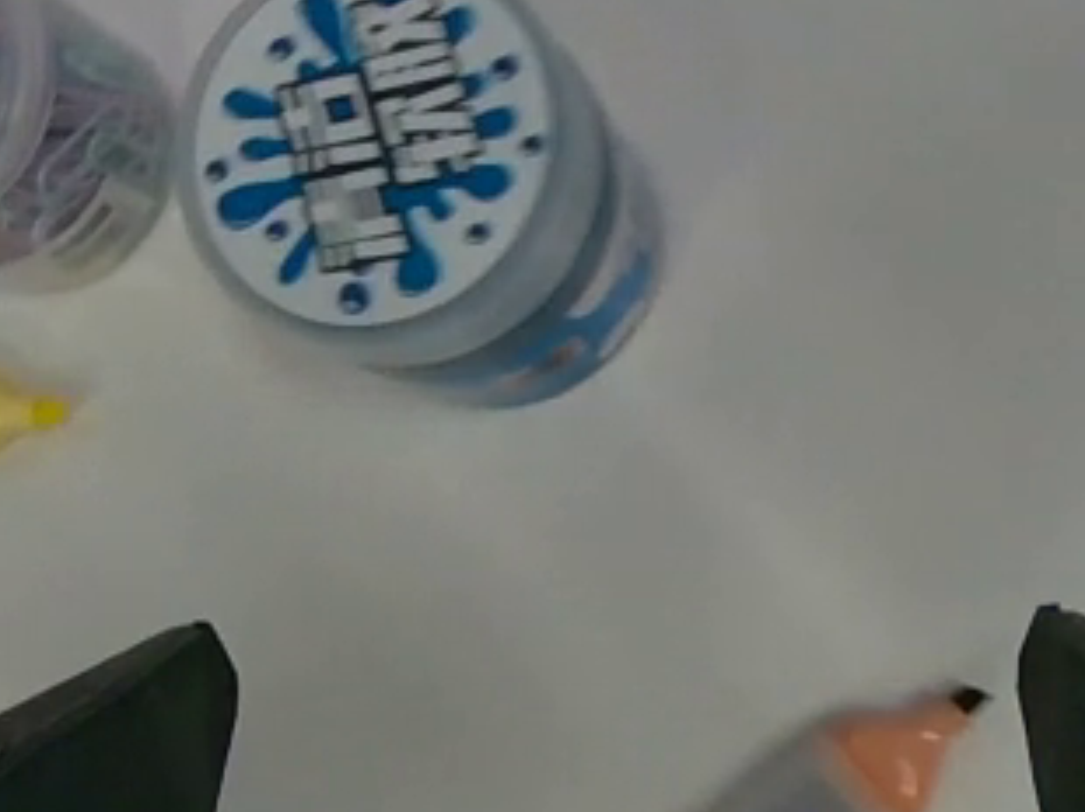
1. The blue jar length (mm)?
86 millimeters
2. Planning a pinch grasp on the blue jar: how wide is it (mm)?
58 millimeters
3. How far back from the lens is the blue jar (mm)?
208 millimeters
